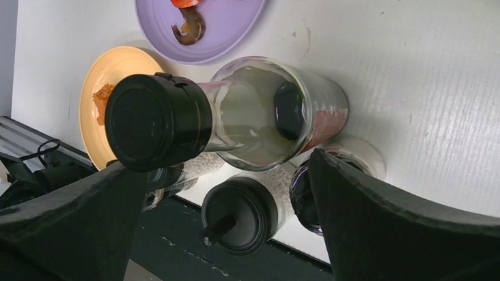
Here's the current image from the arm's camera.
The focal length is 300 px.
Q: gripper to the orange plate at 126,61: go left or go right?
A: left
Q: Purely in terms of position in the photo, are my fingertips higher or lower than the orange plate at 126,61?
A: lower
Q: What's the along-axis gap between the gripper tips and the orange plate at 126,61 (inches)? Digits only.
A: 10.0
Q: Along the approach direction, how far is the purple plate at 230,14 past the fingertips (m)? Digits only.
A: 0.237
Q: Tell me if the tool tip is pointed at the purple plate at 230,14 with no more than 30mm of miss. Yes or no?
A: no
